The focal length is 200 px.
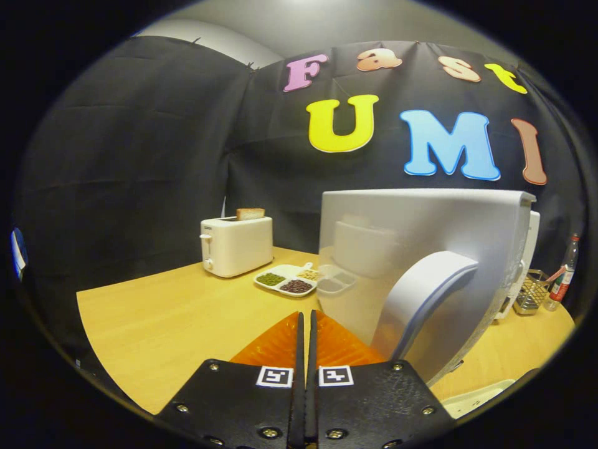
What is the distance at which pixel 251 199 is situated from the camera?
0.910 meters

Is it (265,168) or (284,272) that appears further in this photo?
(265,168)

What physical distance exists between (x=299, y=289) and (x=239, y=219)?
0.273m

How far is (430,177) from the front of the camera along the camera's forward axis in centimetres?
53.3

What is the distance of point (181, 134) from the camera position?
0.723m

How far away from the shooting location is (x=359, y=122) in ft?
2.091

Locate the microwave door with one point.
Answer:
[404,249]

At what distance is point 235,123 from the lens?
0.934m

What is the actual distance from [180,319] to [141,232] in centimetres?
57.5

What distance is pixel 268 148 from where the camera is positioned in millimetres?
844

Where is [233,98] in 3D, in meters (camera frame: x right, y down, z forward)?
(-0.377, -0.809, 0.889)

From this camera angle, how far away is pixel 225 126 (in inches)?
35.21

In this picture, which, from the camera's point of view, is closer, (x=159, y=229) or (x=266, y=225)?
(x=266, y=225)

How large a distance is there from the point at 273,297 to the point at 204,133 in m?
0.893

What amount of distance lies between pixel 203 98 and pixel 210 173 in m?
0.468

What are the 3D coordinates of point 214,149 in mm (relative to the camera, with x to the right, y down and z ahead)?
(-416, -423, 879)

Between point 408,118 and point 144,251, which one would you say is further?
point 144,251

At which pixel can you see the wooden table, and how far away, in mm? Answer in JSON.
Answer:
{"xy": [155, 323], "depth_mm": 255}

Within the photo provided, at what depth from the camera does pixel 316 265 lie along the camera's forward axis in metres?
0.628
